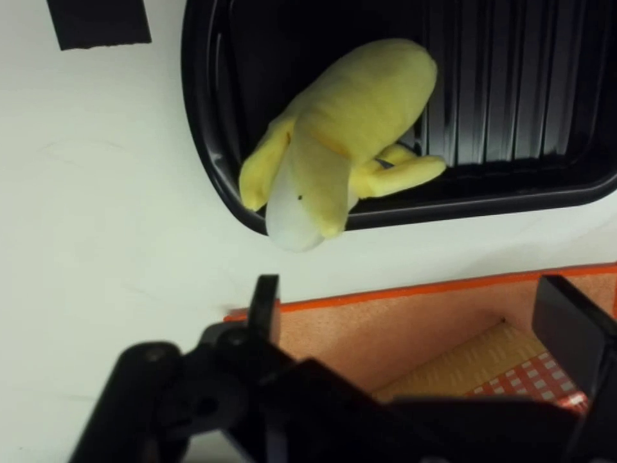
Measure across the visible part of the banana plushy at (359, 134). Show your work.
Real size ≈ 11.4 cm
Opposite edges: (242, 204), (432, 91)
Size in the image = sqrt((432 - 242)^2 + (204 - 91)^2) = 221 px
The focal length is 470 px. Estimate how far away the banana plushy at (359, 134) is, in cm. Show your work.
Distance = focal length * real size / size in the image = 470 * 11.4 / 221 = 24.2 cm
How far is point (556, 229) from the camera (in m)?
0.312
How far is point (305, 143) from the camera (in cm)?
20.6
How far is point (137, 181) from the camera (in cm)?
29.0
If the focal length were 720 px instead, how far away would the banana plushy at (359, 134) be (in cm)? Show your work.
Distance = focal length * real size / size in the image = 720 * 11.4 / 221 = 37.1 cm
